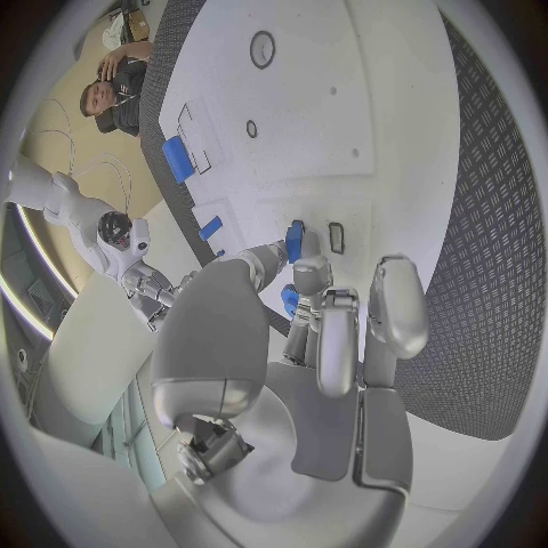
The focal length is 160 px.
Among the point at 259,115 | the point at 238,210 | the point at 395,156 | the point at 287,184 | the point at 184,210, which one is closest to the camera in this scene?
the point at 395,156

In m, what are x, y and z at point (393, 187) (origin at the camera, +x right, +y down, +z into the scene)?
(0.069, -0.041, 0.069)

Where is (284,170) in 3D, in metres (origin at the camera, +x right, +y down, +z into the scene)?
(0.007, -0.066, 0.110)

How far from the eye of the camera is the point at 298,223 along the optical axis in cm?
13.0

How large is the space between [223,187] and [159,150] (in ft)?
0.984

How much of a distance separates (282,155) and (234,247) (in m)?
0.166

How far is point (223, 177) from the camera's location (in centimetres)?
17.9

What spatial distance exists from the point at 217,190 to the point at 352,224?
188 mm

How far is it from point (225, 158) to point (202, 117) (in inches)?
1.85

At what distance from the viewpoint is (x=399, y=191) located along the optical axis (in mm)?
68

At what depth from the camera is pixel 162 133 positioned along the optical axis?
0.231 metres

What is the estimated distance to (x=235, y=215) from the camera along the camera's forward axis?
20.7 cm

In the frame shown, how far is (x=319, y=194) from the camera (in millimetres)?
107

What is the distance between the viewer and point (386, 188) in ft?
0.238

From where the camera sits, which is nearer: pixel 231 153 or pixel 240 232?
pixel 231 153

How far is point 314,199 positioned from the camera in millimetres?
112

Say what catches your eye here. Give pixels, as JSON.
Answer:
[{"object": "board", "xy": [365, 104]}, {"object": "small blue peg", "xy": [296, 241]}]

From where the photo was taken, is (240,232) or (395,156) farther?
(240,232)
